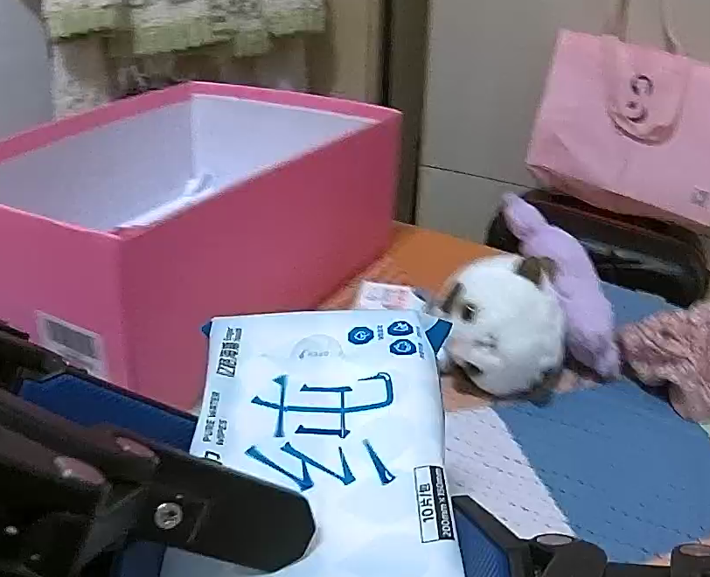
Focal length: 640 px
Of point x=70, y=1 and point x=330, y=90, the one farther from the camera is point x=330, y=90.
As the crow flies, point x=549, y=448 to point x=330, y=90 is 1221 mm.
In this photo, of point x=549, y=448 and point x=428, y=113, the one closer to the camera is point x=549, y=448.
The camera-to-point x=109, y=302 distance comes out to 271 mm.
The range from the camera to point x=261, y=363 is 178 mm.
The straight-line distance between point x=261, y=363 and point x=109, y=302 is 125 mm.
